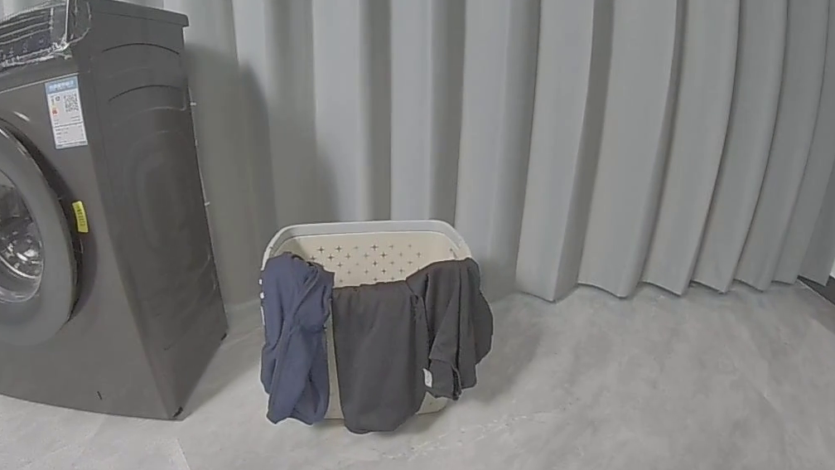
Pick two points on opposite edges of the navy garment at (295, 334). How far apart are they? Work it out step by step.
Physical span ~ 27.5 cm
Opposite edges: (293, 416), (297, 257)
Span in pixels = sqrt((297 - 293)**2 + (416 - 257)**2) = 159 px
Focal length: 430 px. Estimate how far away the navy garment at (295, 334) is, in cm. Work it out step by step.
Distance from the camera = focal length * physical span / span in pixels = 430 * 27.5 / 159 = 74.4 cm
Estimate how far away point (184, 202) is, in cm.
92.4
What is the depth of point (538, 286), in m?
1.30
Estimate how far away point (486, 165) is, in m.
1.15
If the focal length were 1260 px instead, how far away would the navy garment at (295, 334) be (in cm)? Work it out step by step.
Distance from the camera = focal length * physical span / span in pixels = 1260 * 27.5 / 159 = 217.9 cm
